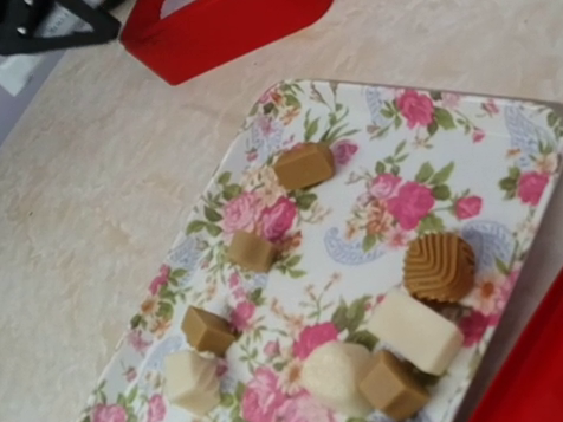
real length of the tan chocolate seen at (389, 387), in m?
About 0.025 m.
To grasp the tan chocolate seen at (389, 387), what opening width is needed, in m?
About 0.018 m.
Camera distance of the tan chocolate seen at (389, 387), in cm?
It's 21.3 cm away.
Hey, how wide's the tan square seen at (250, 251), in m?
That'd be about 0.023 m.
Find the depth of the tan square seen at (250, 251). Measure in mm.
300 mm from the camera.
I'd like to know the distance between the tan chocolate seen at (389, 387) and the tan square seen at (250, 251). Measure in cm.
It's about 11.5 cm.
